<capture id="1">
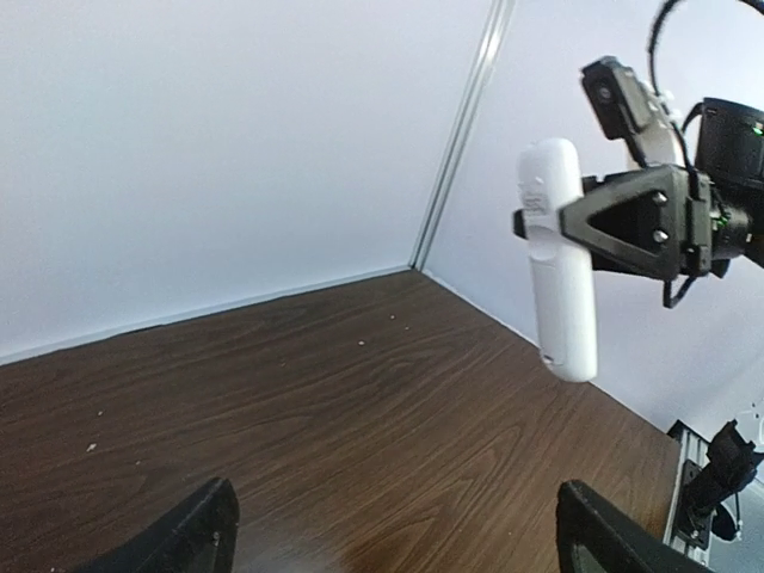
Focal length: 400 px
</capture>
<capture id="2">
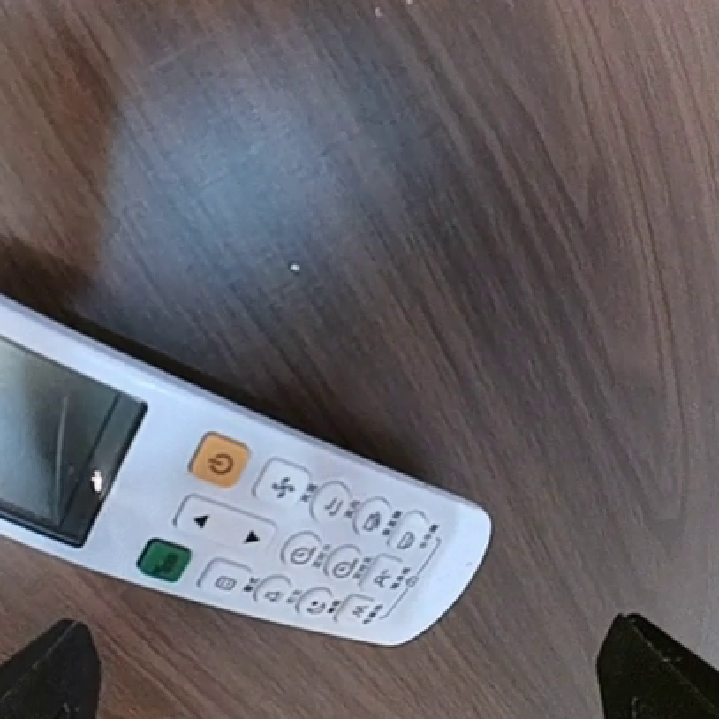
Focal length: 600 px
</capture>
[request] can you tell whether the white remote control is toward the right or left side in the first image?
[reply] Right.
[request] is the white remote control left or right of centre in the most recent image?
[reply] Left.
